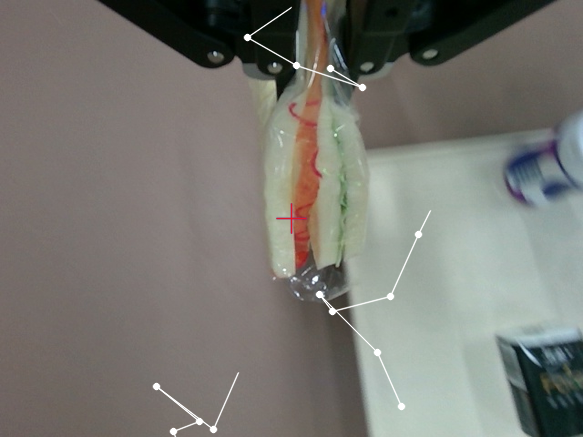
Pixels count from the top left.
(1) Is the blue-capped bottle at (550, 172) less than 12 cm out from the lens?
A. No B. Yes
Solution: A.
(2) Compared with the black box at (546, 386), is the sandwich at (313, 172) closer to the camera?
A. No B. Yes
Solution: B.
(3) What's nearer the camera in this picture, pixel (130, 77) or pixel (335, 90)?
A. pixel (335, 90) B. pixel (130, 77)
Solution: A.
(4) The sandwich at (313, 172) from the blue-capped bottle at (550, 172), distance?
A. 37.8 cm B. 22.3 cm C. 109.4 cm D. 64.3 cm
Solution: B.
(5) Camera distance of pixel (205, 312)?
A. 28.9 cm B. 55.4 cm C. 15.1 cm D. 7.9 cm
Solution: A.
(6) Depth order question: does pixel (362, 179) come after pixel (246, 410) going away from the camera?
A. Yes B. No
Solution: B.
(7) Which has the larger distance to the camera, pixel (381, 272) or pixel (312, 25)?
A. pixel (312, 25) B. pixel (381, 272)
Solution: B.
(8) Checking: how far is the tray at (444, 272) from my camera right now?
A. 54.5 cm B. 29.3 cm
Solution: B.
